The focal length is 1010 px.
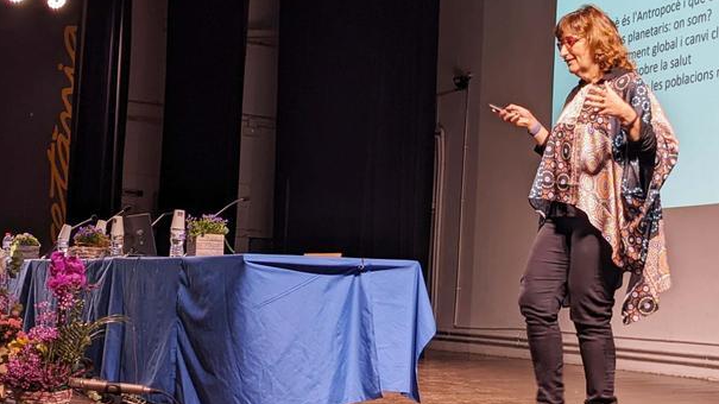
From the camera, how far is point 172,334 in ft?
10.7

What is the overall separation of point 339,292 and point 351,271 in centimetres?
7

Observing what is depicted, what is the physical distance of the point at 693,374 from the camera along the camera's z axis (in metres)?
5.64

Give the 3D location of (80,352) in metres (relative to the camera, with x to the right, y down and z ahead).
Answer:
(-0.85, 0.46, 3.10)

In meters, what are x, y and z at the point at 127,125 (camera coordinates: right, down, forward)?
(-2.04, -0.67, 9.02)

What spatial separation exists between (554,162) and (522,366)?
3819mm

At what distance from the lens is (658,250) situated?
2608 mm

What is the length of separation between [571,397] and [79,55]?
18.0ft

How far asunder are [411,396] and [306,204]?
15.8 ft

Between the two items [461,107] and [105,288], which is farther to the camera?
[461,107]

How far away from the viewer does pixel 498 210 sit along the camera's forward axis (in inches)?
299

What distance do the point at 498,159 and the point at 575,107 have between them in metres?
5.01

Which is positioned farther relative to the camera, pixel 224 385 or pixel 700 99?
pixel 700 99

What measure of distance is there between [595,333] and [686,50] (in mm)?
2629

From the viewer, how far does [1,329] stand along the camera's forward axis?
3.46 metres

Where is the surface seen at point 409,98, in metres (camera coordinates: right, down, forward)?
(0.36, -0.75, 7.33)

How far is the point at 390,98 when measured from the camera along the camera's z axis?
7.31 metres

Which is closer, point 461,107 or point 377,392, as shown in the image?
point 377,392

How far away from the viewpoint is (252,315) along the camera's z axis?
9.53 feet

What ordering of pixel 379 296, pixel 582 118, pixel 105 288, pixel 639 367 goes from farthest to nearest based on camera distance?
pixel 639 367 → pixel 105 288 → pixel 379 296 → pixel 582 118

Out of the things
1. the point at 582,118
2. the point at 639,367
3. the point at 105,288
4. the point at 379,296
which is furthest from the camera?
the point at 639,367

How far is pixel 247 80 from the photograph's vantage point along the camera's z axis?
9074mm

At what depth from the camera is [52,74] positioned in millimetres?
8206
